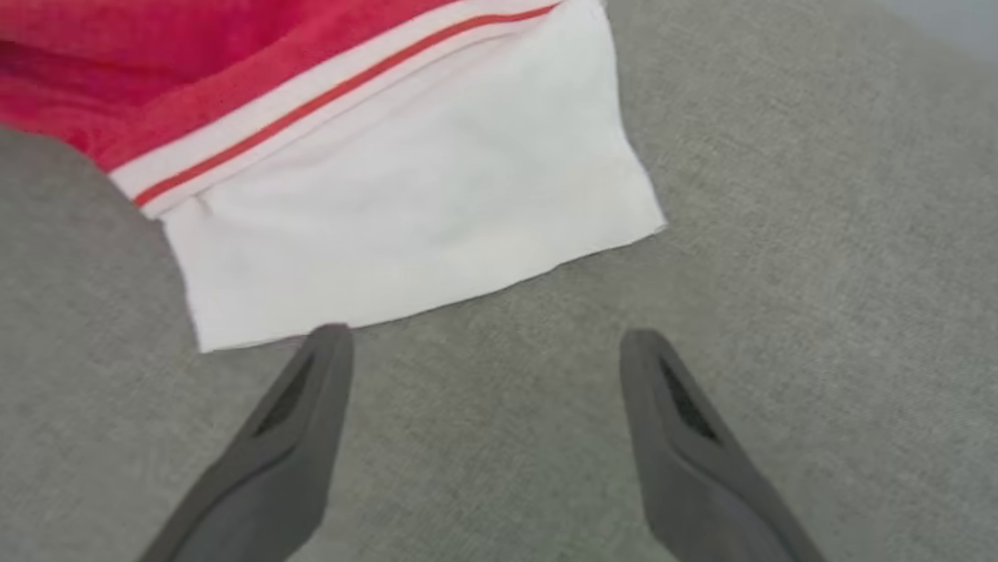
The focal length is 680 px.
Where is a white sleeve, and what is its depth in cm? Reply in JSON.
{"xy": [408, 215], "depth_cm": 19.9}
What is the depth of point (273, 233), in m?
0.20
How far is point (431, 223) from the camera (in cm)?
19.9
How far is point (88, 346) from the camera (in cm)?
18.9
